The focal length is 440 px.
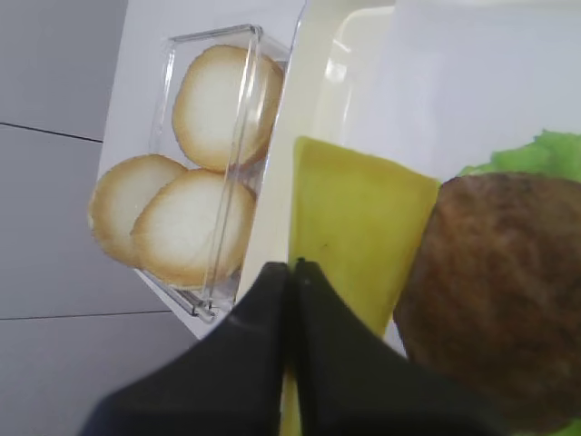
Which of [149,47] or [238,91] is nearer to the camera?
[238,91]

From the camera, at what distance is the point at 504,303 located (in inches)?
5.92

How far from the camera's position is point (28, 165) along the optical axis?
798mm

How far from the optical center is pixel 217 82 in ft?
1.03

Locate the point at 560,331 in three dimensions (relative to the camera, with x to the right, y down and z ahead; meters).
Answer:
(0.082, 0.039, 0.137)

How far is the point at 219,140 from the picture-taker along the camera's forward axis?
1.022 feet

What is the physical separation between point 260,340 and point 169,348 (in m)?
1.07

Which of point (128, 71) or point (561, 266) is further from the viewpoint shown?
point (128, 71)

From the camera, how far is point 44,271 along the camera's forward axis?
85.2 cm

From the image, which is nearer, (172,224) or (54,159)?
(172,224)

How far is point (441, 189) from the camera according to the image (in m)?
0.17

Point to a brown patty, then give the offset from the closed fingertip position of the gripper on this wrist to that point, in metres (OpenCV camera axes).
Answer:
[499,291], offset (0.071, 0.004, 0.030)

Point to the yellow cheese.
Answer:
(359, 213)

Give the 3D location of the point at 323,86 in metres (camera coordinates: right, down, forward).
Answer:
(0.020, -0.077, 0.290)

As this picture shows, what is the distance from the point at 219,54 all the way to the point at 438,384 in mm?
298

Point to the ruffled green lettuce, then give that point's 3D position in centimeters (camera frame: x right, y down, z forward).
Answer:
(549, 150), at (9.4, -2.0, 16.4)

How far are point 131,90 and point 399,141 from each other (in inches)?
17.36

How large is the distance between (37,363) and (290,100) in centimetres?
87.6

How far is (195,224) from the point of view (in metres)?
0.32

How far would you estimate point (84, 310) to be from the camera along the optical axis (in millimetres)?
917
